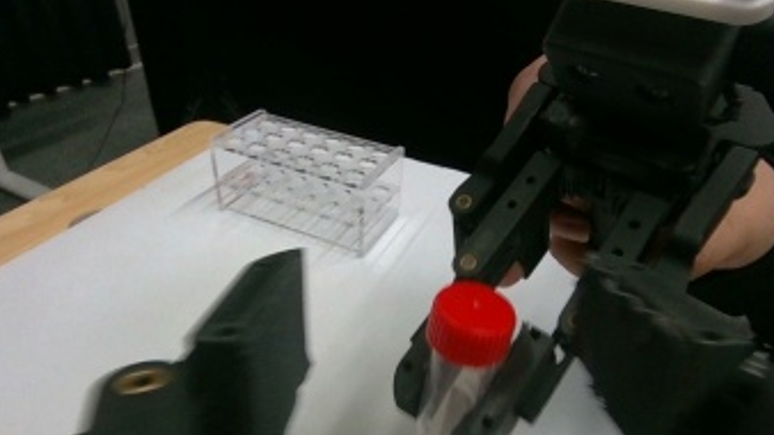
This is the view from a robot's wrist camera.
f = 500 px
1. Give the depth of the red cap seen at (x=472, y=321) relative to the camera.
12.2 cm.
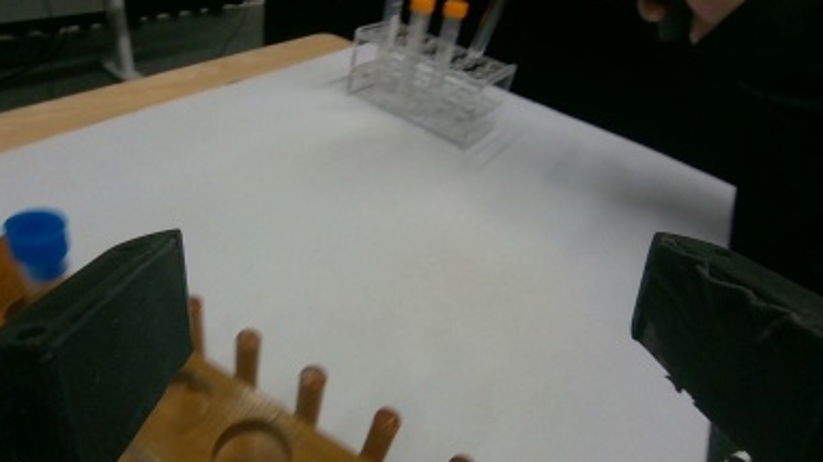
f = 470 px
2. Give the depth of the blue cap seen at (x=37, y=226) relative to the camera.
14.3 cm.
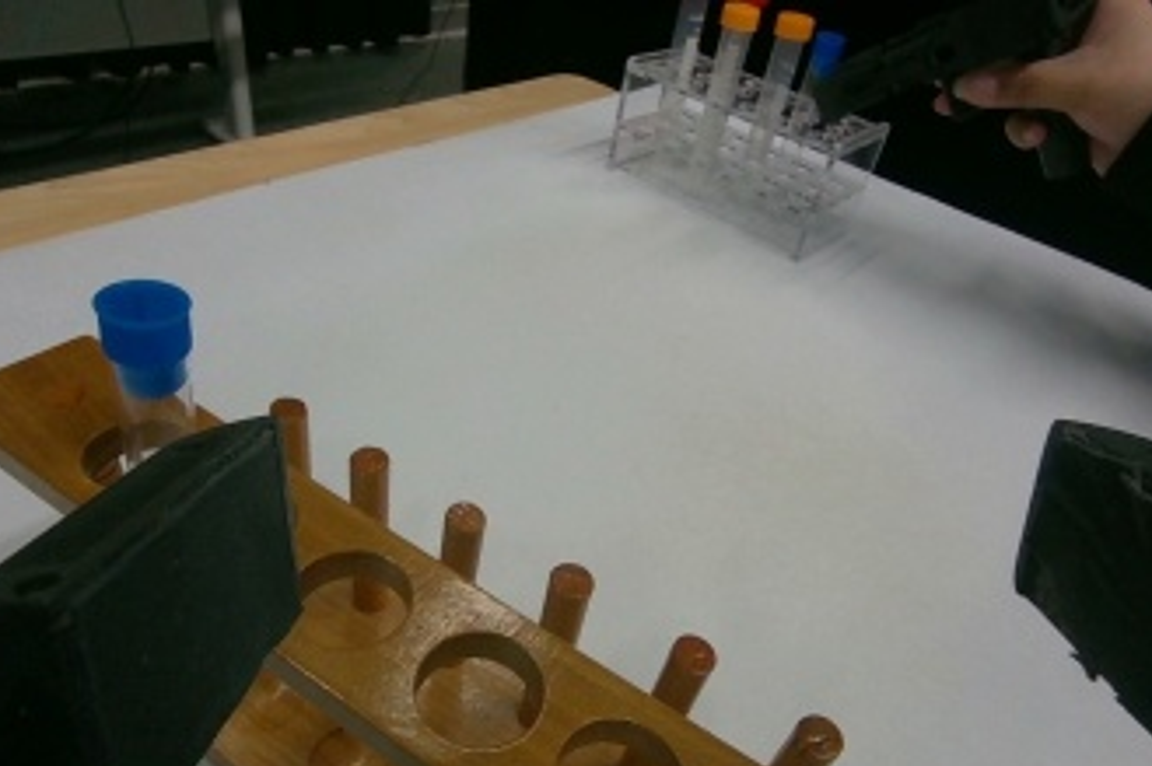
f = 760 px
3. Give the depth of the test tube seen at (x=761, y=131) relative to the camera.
48.4 cm.
